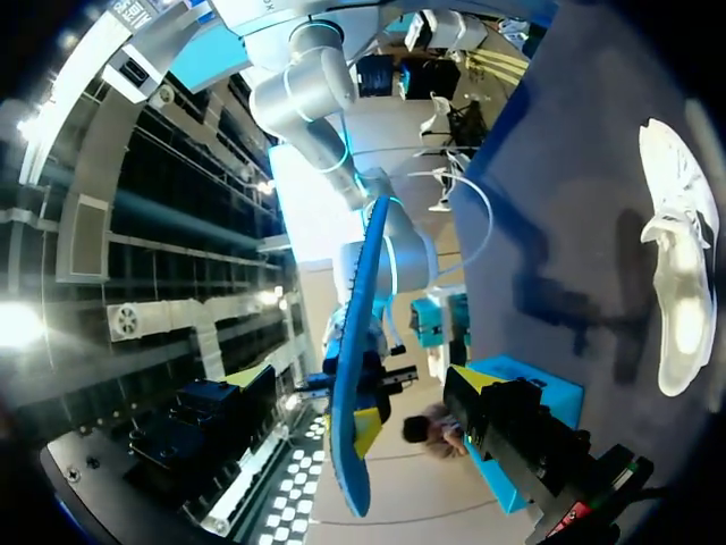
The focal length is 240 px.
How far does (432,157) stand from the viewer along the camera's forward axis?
2.04 metres

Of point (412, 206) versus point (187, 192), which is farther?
point (187, 192)

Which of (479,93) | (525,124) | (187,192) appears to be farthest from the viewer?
(187,192)

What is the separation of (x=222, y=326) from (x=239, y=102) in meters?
5.50

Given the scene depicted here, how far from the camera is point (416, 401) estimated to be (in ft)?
7.83

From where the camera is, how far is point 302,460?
171.58 inches

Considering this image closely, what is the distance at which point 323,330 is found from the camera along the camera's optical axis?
2.46m

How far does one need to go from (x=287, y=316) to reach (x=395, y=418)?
4.73 m

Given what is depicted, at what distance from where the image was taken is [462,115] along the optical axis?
174.3cm

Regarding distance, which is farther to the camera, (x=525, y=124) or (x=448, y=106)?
(x=448, y=106)

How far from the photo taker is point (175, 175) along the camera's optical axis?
3089 mm

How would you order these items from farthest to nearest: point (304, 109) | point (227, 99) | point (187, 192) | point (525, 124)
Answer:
point (227, 99), point (187, 192), point (525, 124), point (304, 109)

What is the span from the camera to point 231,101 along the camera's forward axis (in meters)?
4.08

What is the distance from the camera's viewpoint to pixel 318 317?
2442 millimetres

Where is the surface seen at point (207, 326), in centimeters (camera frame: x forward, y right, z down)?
(378.5, -288.6, 90.9)

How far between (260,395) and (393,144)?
94.77 inches

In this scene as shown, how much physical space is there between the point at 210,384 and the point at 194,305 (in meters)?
4.60

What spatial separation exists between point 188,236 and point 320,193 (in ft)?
11.12

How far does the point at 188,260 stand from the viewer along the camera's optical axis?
3602 millimetres

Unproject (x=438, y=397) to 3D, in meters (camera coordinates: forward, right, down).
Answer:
(2.353, 0.870, 1.342)

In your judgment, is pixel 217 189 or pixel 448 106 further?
pixel 217 189

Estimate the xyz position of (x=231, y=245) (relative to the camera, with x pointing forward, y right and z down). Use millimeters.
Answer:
(4734, -2841, -710)

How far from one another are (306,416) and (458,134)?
6.75 meters
